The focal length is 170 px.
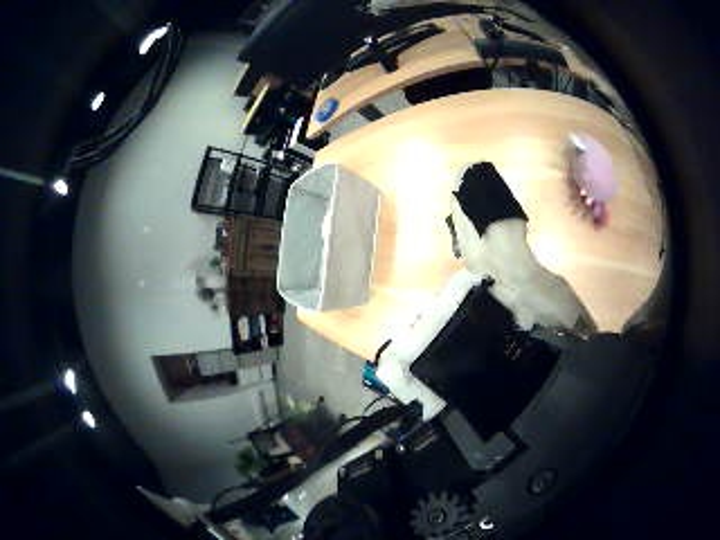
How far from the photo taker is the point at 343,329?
1.690 feet

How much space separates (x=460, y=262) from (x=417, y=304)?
131 millimetres

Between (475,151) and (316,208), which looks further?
(316,208)

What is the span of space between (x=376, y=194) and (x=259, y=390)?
3.775 meters

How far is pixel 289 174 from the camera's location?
2522 mm

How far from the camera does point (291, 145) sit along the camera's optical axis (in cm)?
171.8

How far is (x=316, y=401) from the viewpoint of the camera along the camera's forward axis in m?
1.872

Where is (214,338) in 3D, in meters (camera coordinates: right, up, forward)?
(-2.072, -1.056, 1.857)

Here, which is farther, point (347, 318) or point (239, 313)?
point (239, 313)

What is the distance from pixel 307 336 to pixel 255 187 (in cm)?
229.6

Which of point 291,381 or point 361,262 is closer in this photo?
point 361,262

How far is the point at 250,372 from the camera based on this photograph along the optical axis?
2.415m

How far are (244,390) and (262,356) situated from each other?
85.9 cm

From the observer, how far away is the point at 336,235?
0.348 metres

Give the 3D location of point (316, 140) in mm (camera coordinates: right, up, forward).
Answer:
(-554, 1642, 1878)

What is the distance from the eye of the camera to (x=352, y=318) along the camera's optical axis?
492 mm

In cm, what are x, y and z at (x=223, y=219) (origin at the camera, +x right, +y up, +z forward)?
(-188.3, 64.9, 194.1)

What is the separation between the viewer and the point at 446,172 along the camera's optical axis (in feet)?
1.066

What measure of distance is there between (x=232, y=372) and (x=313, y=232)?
3278 mm

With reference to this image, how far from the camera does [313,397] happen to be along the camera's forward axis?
190.9 centimetres

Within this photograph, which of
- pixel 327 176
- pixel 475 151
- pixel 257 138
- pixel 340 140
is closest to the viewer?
pixel 475 151

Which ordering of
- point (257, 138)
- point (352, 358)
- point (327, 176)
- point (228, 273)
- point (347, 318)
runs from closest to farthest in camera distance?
point (327, 176) → point (347, 318) → point (352, 358) → point (228, 273) → point (257, 138)

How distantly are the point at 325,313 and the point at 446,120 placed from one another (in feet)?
2.266
